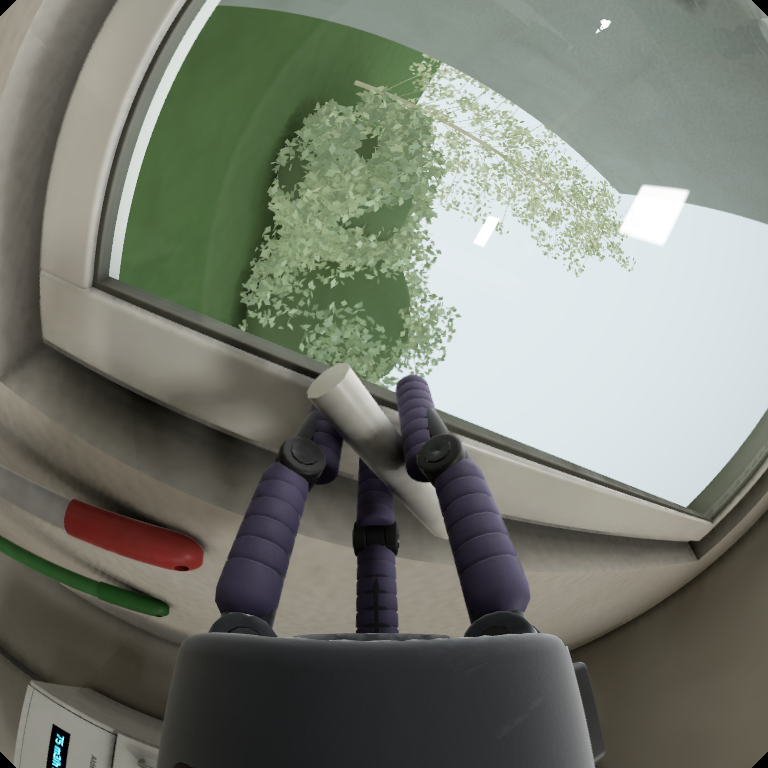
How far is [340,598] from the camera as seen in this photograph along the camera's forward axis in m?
0.213

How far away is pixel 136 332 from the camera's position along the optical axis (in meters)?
0.124

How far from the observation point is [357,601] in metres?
0.089

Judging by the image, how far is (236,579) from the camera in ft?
0.167

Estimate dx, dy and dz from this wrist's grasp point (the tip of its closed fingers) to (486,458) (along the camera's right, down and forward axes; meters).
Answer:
(0.062, 0.026, 0.043)

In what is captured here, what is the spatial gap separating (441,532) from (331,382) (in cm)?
8.5

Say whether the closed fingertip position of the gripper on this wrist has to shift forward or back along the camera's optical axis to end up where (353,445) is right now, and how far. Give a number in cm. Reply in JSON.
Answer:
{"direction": "back", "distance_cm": 2.8}

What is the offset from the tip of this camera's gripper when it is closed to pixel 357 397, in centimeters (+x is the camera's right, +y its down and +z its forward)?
(-0.3, -1.2, -3.6)

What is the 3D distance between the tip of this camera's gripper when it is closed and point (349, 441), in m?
0.029

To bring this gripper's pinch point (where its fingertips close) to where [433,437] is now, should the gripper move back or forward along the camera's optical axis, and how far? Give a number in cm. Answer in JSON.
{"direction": "back", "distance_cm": 3.7}

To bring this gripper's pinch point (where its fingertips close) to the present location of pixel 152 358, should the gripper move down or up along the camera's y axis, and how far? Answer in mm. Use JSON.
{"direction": "up", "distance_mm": 29}

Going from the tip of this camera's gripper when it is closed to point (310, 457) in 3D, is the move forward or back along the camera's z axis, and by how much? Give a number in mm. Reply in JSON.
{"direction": "back", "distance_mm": 43}

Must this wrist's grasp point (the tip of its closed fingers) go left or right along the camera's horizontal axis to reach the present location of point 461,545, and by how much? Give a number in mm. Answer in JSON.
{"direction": "right", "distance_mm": 21}

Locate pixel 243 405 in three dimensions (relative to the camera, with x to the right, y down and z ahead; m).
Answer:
(-0.070, 0.011, 0.148)

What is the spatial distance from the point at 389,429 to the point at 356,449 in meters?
0.013

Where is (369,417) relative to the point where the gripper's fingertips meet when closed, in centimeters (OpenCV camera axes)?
(0.0, -0.6, -3.2)

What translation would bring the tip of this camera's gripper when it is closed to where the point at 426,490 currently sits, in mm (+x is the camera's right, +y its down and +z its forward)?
(20, 24, -13)

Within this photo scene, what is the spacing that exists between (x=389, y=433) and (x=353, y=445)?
0.040 ft

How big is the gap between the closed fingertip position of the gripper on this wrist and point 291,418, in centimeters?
4.8

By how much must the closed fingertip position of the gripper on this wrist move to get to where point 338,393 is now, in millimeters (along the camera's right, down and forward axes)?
(-9, -13, -39)
